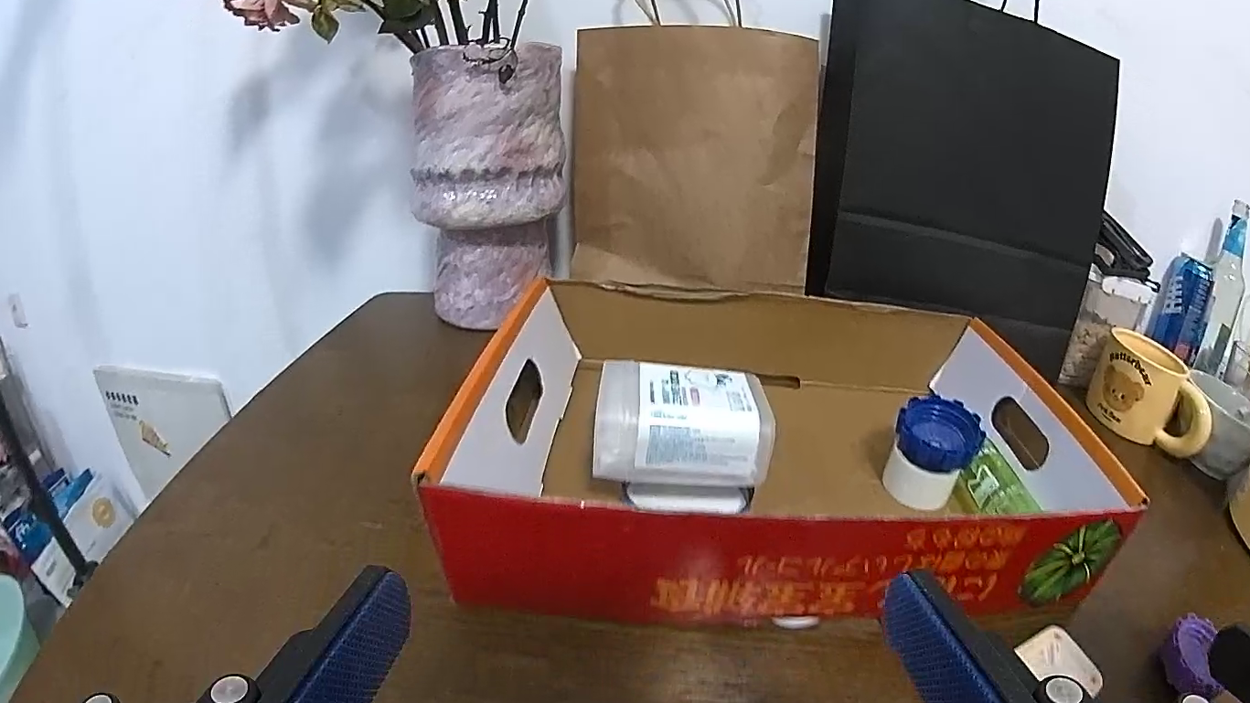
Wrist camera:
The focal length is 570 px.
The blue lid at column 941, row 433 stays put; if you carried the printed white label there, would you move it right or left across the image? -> right
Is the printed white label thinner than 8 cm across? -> yes
